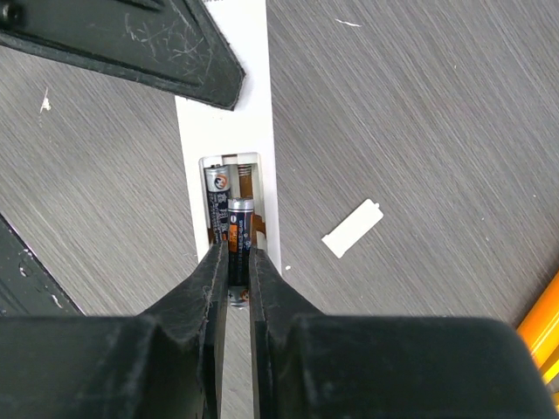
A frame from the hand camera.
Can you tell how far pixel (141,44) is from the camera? around 11.8 cm
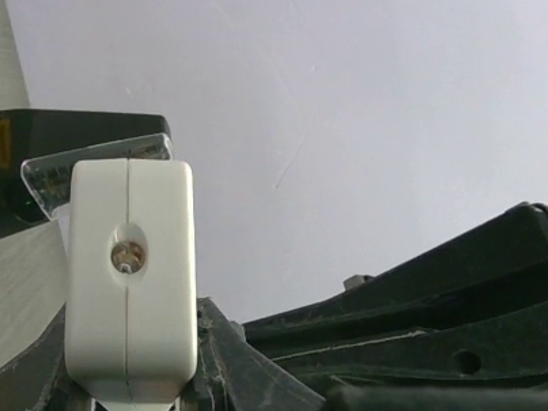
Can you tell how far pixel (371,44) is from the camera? around 82.5 cm
